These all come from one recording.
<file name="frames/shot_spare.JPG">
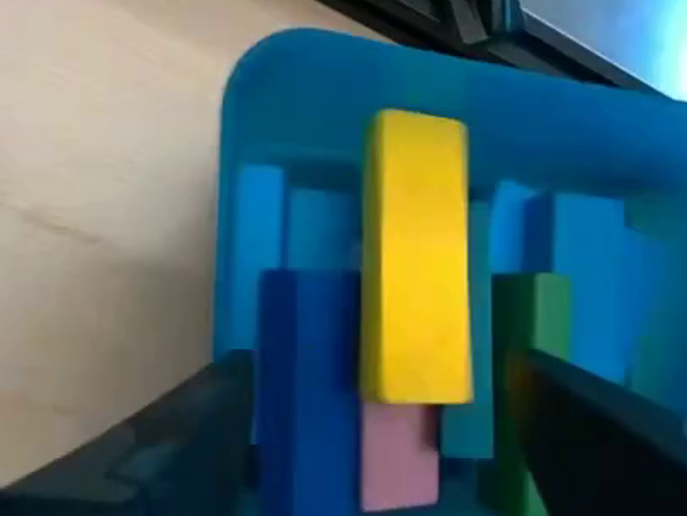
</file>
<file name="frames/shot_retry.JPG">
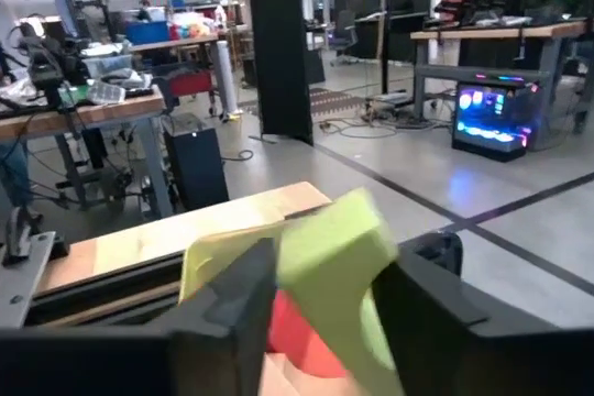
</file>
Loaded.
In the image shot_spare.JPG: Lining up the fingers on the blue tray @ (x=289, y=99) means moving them 2 cm left and 5 cm up.
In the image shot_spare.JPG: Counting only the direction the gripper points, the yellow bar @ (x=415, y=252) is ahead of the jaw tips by 3 cm.
